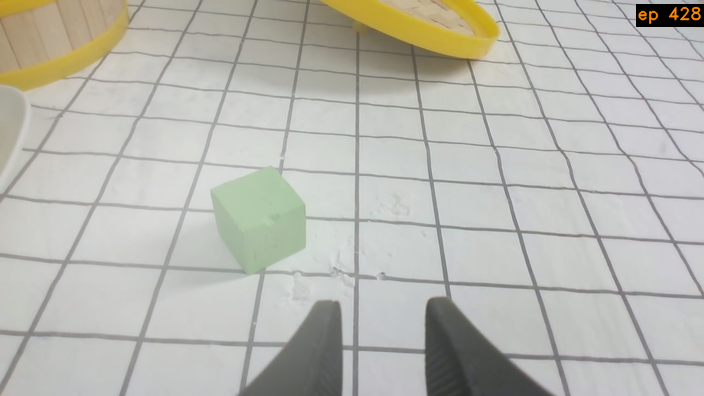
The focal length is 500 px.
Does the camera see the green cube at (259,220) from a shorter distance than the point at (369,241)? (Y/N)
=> Y
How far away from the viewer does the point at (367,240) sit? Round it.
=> 28 centimetres
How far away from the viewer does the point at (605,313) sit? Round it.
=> 26 centimetres
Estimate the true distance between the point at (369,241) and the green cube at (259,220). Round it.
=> 7 centimetres
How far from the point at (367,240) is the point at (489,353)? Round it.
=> 19 centimetres
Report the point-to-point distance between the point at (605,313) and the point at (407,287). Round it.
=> 10 centimetres
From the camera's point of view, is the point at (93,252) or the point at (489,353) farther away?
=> The point at (93,252)
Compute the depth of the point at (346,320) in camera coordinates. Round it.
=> 24 centimetres
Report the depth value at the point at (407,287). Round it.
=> 26 centimetres
